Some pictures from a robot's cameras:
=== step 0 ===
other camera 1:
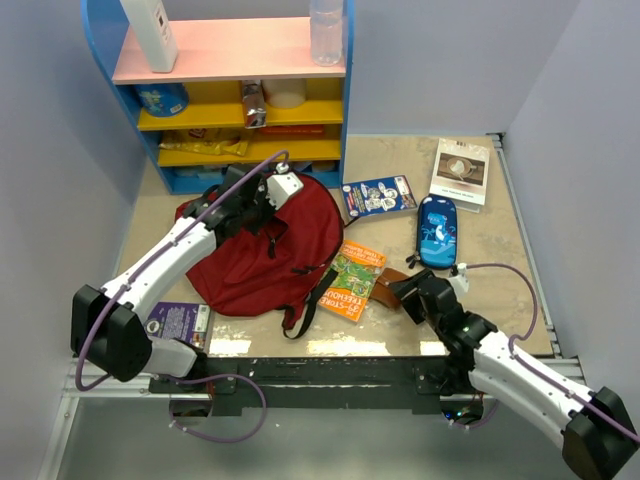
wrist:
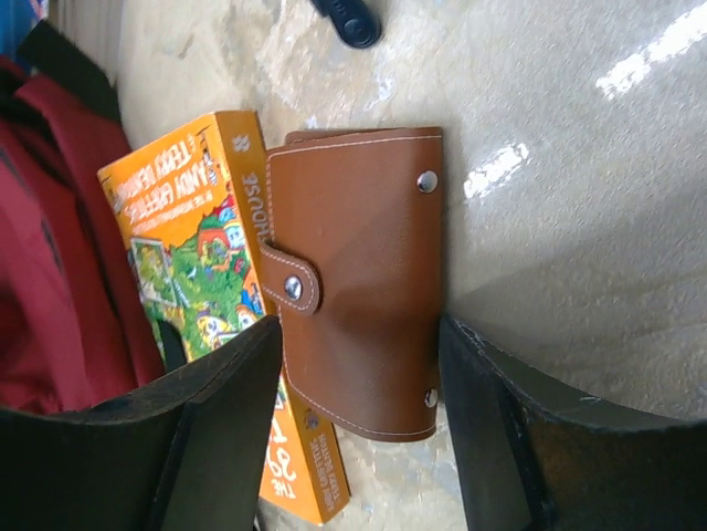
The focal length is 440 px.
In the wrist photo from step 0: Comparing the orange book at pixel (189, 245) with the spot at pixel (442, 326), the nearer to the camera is the spot at pixel (442, 326).
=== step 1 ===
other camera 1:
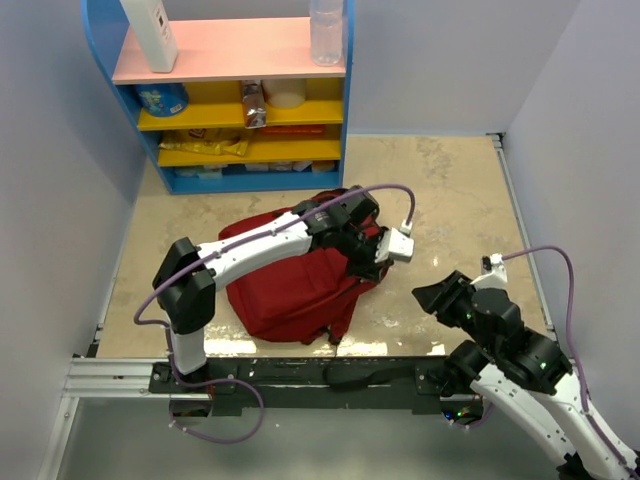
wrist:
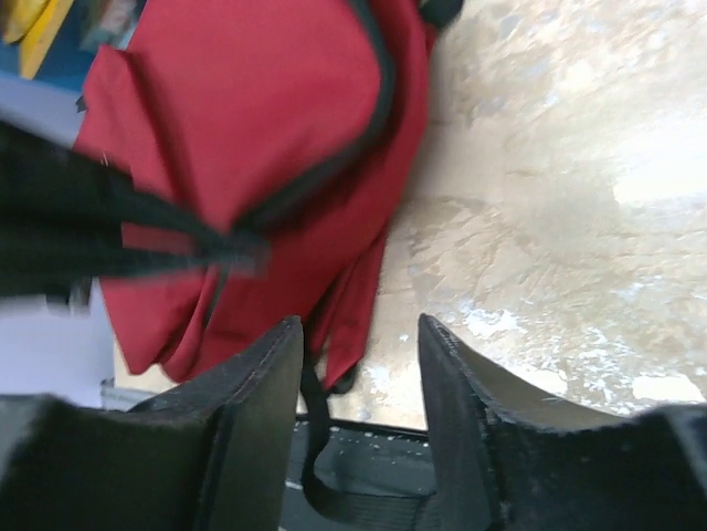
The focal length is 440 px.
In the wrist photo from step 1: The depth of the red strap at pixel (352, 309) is 0.368 m.
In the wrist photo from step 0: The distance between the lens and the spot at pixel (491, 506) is 0.087 m.
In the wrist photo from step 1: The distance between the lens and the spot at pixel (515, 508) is 0.062 m.
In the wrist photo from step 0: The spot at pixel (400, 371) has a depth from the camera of 0.138 m.
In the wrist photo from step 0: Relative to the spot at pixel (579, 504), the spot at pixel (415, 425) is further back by 0.086 m.
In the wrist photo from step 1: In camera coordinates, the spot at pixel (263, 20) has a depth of 0.282 m.
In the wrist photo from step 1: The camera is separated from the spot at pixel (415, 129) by 0.282 m.
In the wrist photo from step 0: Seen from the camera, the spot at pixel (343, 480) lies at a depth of 0.218 m.
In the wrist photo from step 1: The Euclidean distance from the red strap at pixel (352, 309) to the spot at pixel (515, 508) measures 0.308 m.
